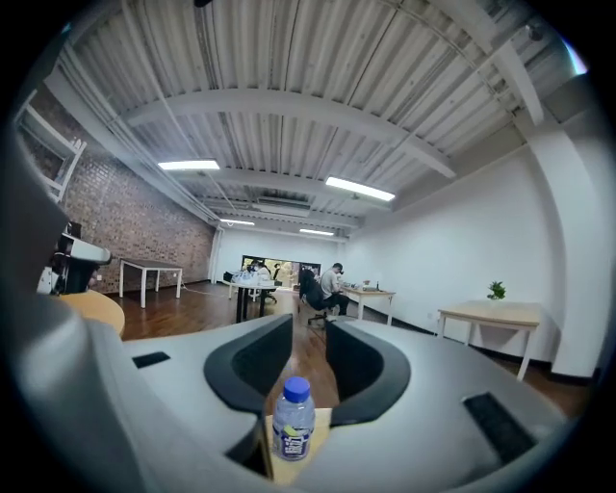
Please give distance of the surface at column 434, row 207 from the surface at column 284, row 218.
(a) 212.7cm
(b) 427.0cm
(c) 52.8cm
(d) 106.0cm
(b)
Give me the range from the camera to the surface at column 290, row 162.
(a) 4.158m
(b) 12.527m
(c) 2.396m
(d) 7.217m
(c)
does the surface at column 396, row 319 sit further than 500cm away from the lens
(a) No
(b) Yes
(a)
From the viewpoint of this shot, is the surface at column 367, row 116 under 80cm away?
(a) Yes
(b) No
(b)
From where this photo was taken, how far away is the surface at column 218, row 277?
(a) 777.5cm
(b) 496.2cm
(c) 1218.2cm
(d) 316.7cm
(b)
